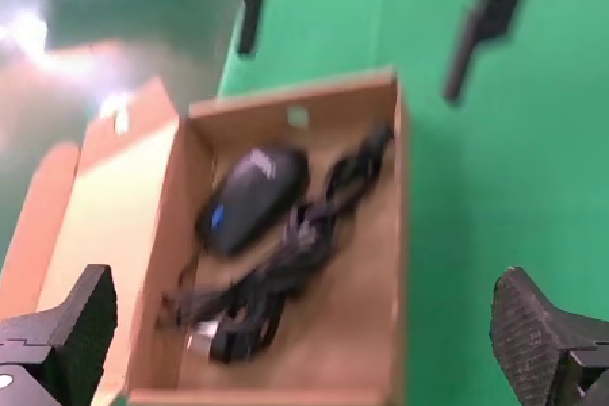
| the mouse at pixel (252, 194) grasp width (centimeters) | 5.3 |
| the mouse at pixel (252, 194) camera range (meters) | 0.444 |
